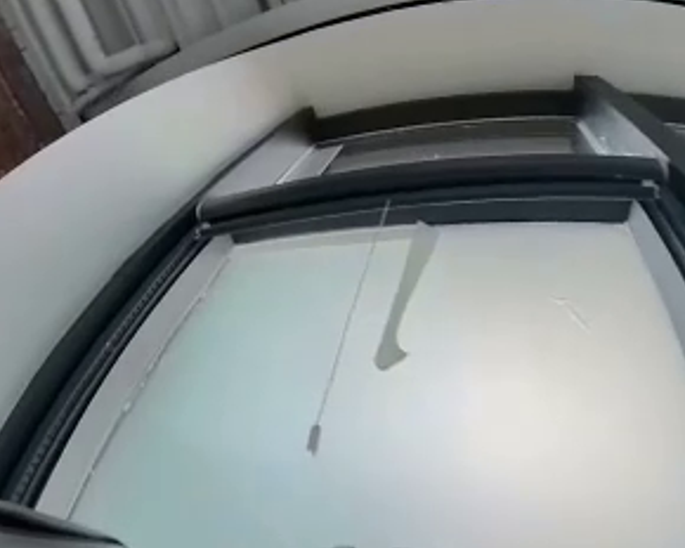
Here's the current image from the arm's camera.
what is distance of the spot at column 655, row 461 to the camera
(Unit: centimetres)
22 centimetres

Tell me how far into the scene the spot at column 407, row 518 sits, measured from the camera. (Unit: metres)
0.25 metres

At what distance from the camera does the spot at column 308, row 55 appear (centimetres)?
116 centimetres

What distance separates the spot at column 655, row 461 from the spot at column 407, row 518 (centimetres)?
24 centimetres

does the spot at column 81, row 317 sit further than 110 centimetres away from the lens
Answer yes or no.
no

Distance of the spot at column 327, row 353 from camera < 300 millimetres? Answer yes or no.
no

